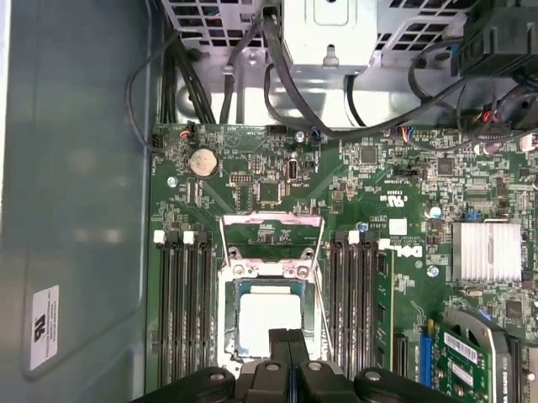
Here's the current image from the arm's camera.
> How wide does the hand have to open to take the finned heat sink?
Roughly 4.7 cm
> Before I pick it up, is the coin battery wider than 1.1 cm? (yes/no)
Yes
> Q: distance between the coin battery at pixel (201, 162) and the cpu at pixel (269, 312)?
Roughly 11.8 cm
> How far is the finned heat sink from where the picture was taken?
Roughly 23.8 cm
